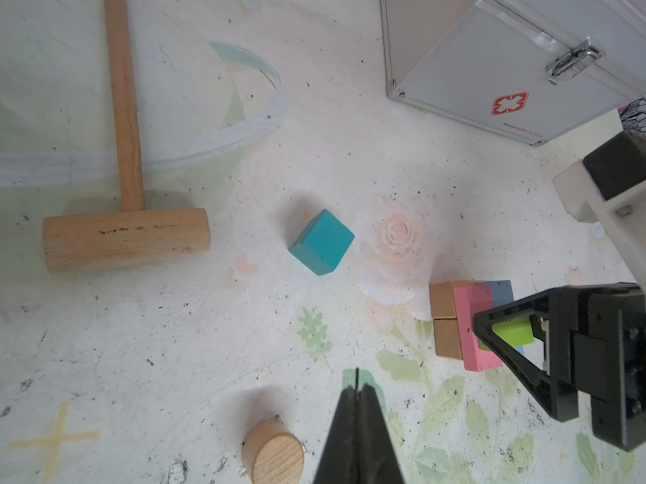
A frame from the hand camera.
In photo terms, if a rope tied to the blue block at (500, 287) is pulled rightwards, does the blue block at (500, 287) move toward the centre or away from the centre?
(A) toward the centre (B) away from the centre
B

A gripper starting at the camera moves straight at a fixed speed. Which of the tan half-round block at (273, 448) or the blue block at (500, 287) takes less time to reach?
(A) the tan half-round block (B) the blue block
A

If the image is rotated 180 degrees, which side of the pink block at (473, 299) does the tan half-round block at (273, 448) end up on: left or right?
(A) right (B) left
A

Sweeping sideways from the photo's centre, which direction gets you to the pink block at (473, 299) before you hit the edge, right or left?
(A) left (B) right
B

Taking the top-left corner as the origin, which would have the minimum y pixel coordinate, the teal cube at (322, 243) or the tan half-round block at (273, 448)?
(A) the teal cube (B) the tan half-round block
A

Which side of centre would the blue block at (500, 287) appear on in a copy of this photo wrongly mirrored left-to-right once, right or left?
(A) right (B) left
B

